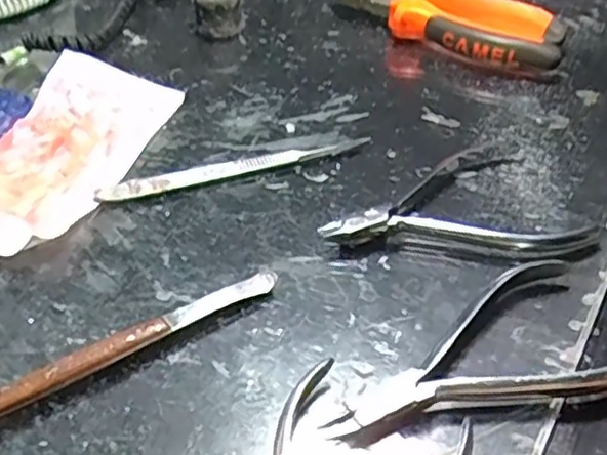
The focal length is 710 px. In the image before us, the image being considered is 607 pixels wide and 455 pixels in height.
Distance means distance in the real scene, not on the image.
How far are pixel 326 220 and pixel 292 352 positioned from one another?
7.7cm

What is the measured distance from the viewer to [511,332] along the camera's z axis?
0.912 feet

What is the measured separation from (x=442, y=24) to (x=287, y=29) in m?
0.101

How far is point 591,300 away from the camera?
0.291 metres

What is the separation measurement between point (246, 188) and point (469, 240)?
0.109m

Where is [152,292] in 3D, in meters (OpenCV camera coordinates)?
(-0.063, 0.027, 0.293)

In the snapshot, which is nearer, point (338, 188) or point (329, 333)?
point (329, 333)

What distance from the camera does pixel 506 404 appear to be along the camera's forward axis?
24.9 cm

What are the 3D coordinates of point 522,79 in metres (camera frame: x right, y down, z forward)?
(0.129, -0.087, 0.417)

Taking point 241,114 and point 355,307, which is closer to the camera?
point 355,307

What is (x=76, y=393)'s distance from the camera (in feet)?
0.841

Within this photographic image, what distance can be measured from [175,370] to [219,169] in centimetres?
11.6

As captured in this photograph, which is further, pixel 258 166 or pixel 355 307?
pixel 258 166

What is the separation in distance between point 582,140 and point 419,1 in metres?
0.141

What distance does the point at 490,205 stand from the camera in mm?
335

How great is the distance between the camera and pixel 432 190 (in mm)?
340

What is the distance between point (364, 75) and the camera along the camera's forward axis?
42.2 cm

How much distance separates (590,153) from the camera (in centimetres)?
36.4

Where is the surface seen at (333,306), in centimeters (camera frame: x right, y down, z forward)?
(1.2, 3.2, 28.8)

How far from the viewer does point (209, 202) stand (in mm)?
337

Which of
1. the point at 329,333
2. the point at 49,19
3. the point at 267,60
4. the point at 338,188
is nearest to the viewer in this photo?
the point at 329,333

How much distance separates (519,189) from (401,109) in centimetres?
8.5

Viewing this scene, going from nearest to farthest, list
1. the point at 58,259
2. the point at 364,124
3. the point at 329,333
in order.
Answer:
1. the point at 329,333
2. the point at 58,259
3. the point at 364,124
